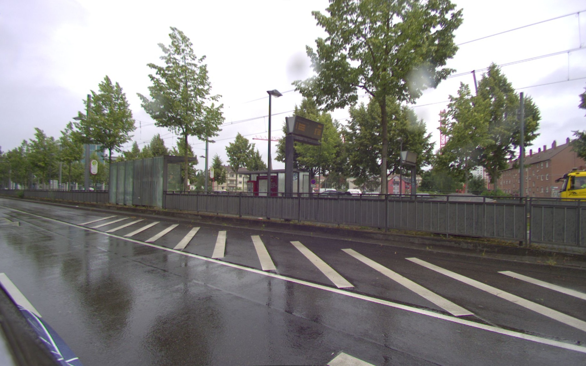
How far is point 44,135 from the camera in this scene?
34140mm

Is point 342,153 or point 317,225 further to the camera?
point 342,153

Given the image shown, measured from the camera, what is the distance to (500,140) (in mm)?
28339

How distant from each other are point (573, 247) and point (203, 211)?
1150 cm

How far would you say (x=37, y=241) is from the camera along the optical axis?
888 cm

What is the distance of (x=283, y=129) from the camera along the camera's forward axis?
37.9m

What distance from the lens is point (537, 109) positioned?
24.3 meters

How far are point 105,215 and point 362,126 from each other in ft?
78.2

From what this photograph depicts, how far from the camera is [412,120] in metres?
30.6

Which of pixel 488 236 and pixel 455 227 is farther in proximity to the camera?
pixel 455 227

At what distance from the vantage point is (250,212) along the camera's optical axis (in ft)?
36.3

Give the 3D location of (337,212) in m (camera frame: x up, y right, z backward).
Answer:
(-0.85, 1.39, -8.70)

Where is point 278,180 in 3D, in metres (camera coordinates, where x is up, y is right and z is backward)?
(0.14, -0.91, -27.18)

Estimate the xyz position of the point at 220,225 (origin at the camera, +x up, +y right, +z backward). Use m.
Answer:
(-1.55, -2.50, -11.17)

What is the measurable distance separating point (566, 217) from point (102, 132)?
918 inches

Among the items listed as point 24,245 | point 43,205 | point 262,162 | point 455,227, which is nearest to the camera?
point 455,227

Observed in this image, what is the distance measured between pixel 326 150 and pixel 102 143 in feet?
53.1

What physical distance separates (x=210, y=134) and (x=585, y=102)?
27509 millimetres

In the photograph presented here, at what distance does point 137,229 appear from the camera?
37.1 feet

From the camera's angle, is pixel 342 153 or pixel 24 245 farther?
pixel 342 153

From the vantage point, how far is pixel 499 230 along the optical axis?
617 centimetres

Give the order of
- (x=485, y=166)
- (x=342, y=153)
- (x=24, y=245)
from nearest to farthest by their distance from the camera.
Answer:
(x=24, y=245) < (x=485, y=166) < (x=342, y=153)

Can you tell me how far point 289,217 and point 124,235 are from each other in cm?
548
